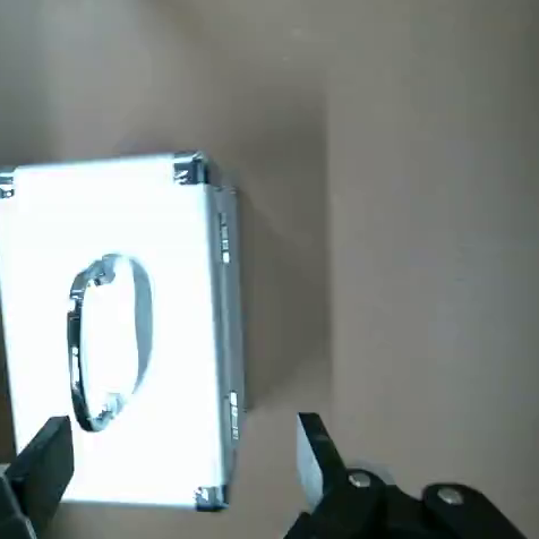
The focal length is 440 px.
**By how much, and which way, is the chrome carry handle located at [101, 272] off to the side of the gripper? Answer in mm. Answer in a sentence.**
To line the gripper up with the chrome carry handle located at [101, 272], it needs to move 64 mm to the left.

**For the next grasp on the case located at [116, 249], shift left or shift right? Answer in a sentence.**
The side of the gripper that the case located at [116, 249] is on is the left.

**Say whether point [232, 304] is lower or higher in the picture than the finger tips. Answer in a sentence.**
In the picture, point [232, 304] appears higher than the finger tips.

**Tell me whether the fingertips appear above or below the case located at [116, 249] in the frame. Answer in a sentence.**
The fingertips appear below the case located at [116, 249] in the frame.

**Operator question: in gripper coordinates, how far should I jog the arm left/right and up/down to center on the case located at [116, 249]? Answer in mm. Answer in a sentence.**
To line the gripper up with the case located at [116, 249] in its own frame, it should move 56 mm to the left and 51 mm up.

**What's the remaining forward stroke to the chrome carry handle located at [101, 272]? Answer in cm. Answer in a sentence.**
The gripper's remaining advance to be level with the chrome carry handle located at [101, 272] is 13.6 cm.

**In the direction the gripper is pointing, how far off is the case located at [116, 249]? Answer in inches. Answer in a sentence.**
The approach-axis offset between the TCP and the case located at [116, 249] is 5.7 in.

